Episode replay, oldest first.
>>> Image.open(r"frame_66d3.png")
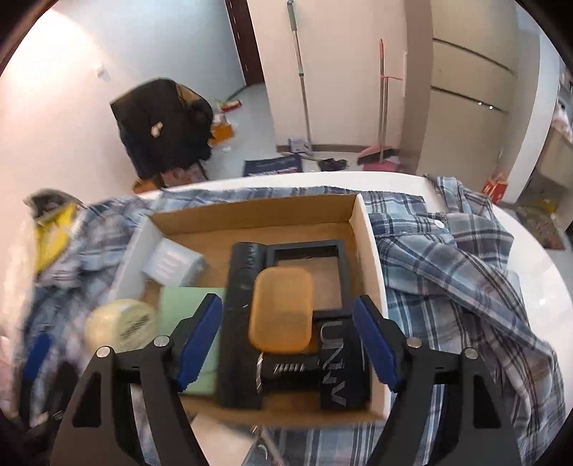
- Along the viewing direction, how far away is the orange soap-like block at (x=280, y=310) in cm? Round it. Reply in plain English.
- Roughly 14 centimeters from the viewpoint.
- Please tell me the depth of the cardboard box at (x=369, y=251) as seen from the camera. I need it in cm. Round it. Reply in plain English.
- About 16 centimeters.
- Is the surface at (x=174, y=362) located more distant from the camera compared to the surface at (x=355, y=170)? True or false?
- False
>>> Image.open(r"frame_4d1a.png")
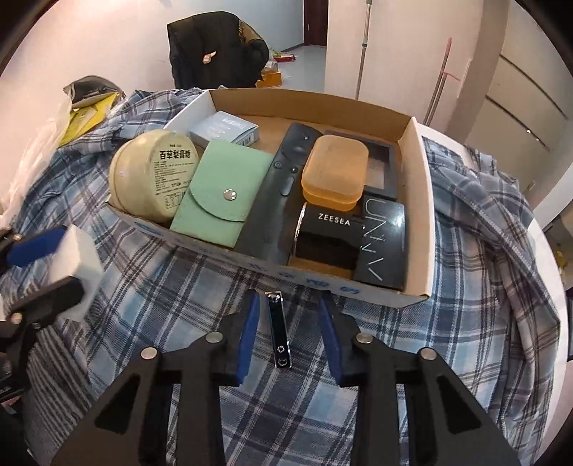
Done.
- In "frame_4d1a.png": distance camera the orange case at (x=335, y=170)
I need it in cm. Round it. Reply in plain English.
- Roughly 14 centimeters.
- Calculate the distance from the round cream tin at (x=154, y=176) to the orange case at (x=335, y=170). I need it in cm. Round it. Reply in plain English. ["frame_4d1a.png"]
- That's roughly 12 centimeters.
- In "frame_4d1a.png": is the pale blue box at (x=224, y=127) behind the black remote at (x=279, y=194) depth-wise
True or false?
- True
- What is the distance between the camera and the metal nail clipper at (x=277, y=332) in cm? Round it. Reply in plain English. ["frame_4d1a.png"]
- Looks like 13 centimeters.
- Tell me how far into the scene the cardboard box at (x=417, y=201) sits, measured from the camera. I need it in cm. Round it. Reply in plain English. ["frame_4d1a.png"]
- 14 centimeters or so.
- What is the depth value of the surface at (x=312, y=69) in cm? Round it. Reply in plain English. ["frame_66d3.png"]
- It's roughly 107 centimeters from the lens.
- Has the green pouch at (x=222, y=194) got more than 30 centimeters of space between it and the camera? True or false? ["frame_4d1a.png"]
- False
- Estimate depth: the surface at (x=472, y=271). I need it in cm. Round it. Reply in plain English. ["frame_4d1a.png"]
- That's 14 centimeters.
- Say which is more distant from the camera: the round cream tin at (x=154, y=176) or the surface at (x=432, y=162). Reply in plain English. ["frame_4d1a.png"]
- My answer is the surface at (x=432, y=162).
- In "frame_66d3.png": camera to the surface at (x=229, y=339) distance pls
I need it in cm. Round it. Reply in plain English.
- The depth is 16 centimeters.
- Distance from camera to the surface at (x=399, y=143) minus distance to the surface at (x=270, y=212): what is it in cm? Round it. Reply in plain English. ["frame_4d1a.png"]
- The surface at (x=399, y=143) is 4 centimeters farther back.
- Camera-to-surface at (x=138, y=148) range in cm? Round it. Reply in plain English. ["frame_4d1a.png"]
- The depth is 11 centimeters.
